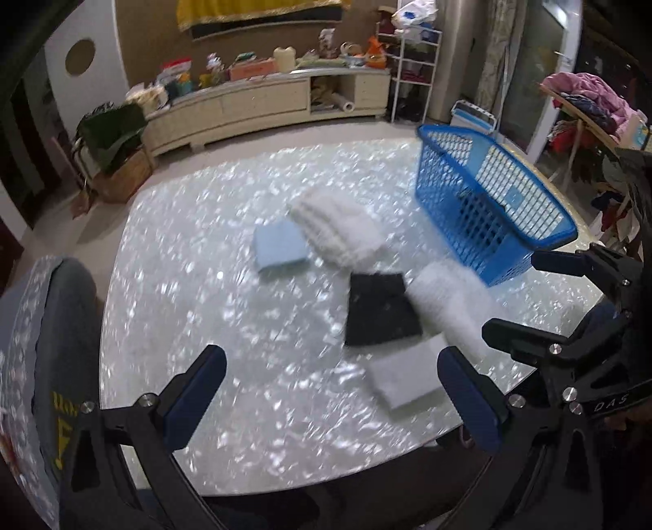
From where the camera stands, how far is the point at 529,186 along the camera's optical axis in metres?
0.296

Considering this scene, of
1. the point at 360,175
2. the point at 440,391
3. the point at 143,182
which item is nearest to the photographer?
the point at 440,391

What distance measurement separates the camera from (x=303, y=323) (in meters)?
0.292

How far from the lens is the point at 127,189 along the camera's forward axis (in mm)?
1077

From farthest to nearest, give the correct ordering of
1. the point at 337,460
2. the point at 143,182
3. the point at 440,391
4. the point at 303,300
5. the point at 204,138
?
the point at 204,138
the point at 143,182
the point at 303,300
the point at 440,391
the point at 337,460

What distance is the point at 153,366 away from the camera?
24.7 cm

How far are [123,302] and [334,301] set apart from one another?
33.2cm

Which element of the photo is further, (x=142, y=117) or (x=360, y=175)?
(x=142, y=117)

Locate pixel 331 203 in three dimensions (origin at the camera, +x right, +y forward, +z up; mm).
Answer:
(4, 369, 105)

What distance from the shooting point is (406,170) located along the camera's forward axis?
47.8 cm

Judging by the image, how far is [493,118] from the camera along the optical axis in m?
1.406

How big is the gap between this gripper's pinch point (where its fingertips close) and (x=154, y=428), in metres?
0.097

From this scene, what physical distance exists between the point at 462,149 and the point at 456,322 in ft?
1.075

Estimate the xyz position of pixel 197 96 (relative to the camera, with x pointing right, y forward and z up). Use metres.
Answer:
(-0.782, 1.048, 1.044)

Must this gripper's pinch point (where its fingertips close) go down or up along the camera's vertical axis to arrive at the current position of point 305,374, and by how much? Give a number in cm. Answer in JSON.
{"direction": "down", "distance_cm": 7.6}

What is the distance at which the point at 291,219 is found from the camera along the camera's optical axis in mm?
387

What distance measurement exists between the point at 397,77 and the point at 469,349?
72.21 inches

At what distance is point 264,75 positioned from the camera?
111.7 centimetres

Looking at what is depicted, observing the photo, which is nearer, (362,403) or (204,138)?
(362,403)

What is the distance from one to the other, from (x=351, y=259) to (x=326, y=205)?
9.6 cm

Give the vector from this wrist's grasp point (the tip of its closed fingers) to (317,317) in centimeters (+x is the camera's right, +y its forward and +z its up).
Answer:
(-1.4, 16.6, -1.8)

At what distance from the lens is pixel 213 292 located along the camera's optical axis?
31.1 centimetres

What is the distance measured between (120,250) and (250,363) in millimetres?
349

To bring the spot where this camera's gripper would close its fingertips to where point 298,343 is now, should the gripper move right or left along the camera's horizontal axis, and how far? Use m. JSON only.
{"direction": "left", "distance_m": 0.036}

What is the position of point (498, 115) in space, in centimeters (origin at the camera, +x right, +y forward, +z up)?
(144.0, 143.8, 134.2)

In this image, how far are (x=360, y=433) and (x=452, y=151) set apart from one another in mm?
461

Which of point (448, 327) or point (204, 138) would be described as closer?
point (448, 327)
